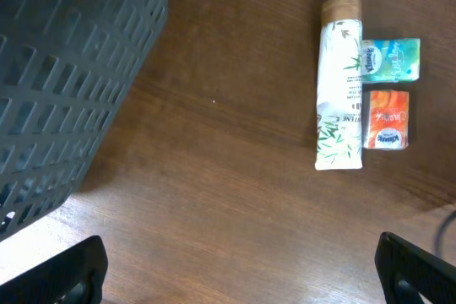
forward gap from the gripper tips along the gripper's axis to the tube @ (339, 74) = 0.270 m.
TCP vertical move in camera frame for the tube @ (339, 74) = Up.
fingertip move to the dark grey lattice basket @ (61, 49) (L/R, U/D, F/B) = Left: 0.133 m; up: 0.053 m; forward: 0.141 m.
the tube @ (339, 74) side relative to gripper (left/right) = Right.
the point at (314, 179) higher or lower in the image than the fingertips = Higher.
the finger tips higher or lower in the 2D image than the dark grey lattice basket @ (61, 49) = Lower.
